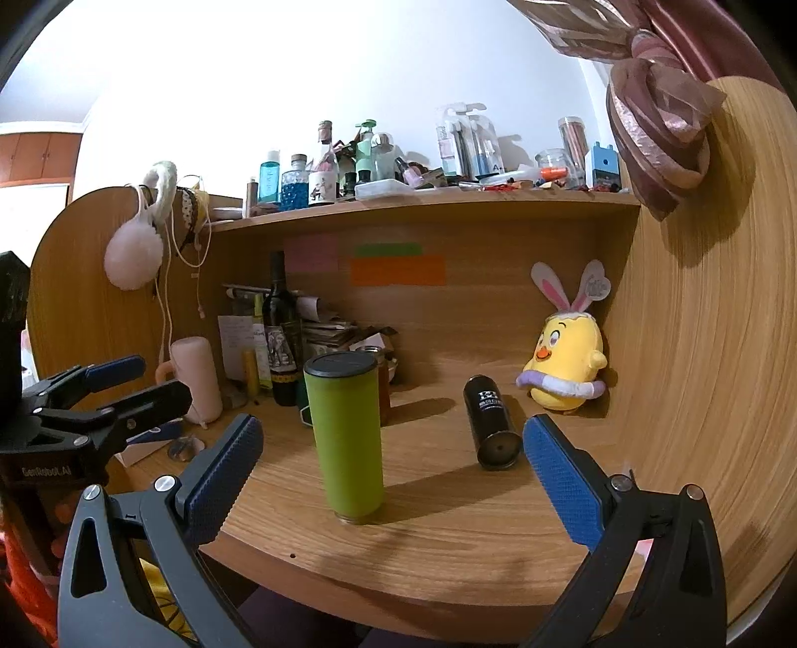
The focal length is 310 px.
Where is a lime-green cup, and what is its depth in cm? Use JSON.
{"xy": [341, 381], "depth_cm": 24.2}
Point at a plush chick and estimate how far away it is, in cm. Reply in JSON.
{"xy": [568, 352], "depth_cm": 44.8}
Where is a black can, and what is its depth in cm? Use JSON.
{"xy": [496, 439], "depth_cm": 35.8}
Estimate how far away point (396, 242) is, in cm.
64.2
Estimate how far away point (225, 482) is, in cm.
7.5
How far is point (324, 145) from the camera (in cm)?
46.9
